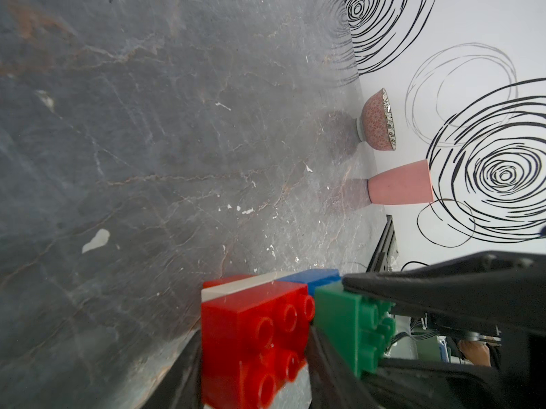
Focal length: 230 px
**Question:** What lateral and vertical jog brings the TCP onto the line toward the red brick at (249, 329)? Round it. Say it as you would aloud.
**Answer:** left: zero centimetres; up: two centimetres

